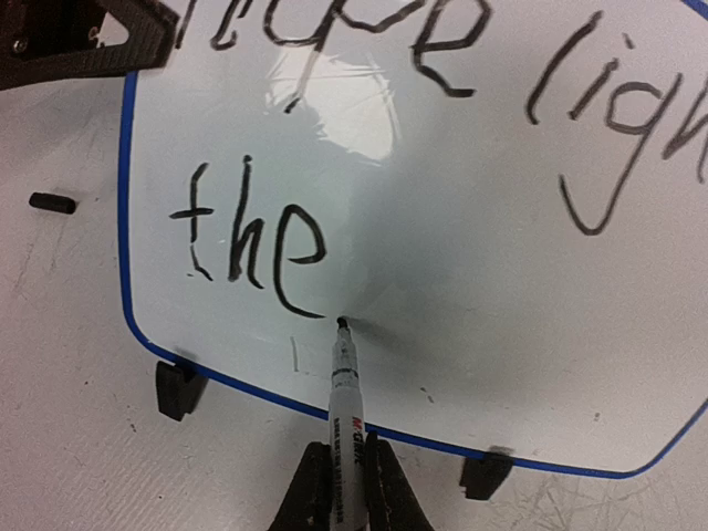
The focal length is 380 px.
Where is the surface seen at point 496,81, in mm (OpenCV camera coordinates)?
(45, -55, 98)

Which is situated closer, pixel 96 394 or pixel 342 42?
pixel 342 42

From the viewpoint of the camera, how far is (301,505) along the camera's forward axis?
0.063m

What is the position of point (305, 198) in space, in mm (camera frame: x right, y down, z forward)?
(-13, -22, 123)

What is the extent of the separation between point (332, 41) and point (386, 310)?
9.3 centimetres

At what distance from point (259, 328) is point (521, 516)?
0.176 m

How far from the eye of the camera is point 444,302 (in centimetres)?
13.2

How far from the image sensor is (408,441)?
0.164m

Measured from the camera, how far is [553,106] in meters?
0.098

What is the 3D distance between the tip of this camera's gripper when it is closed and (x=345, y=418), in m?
0.011

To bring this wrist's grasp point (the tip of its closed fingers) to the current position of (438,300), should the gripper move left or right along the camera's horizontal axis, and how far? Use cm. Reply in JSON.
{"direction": "right", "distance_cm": 3.1}

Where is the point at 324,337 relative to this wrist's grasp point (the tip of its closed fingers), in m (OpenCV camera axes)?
(-0.010, -0.024, 0.051)

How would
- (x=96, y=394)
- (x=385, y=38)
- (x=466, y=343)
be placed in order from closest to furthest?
1. (x=385, y=38)
2. (x=466, y=343)
3. (x=96, y=394)

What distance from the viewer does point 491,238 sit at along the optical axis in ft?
0.392

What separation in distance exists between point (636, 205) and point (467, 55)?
0.077 metres

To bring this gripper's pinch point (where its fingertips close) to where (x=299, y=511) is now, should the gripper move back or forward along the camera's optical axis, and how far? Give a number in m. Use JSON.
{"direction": "back", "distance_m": 0.033}

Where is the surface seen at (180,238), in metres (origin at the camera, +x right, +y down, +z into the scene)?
(-0.063, -0.011, 0.136)

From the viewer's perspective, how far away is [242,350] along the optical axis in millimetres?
154

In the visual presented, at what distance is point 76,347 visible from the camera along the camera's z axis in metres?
0.183

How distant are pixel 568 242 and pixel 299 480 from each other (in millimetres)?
110

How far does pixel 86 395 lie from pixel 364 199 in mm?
184

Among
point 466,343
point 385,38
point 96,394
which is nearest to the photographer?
point 385,38

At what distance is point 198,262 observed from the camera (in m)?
0.139

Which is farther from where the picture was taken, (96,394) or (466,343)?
(96,394)

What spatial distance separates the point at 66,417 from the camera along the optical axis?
6.39 inches

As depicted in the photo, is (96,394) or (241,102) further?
(96,394)

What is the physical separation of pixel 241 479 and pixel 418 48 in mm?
197
